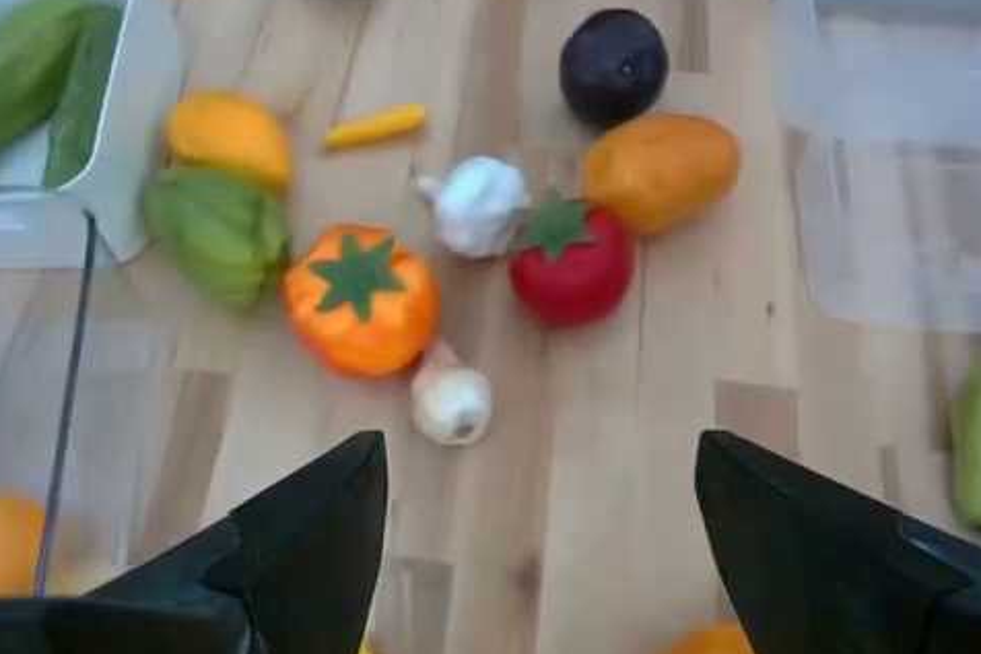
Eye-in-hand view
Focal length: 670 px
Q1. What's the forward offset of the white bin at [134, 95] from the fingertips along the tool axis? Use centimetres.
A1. Around 29.9 cm to go.

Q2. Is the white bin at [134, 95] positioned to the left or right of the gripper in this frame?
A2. Hmm, left.

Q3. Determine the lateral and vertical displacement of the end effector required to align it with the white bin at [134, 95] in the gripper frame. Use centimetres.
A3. Move the gripper 20.4 cm to the left and 6.3 cm up.

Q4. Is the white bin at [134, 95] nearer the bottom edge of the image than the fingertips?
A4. No.

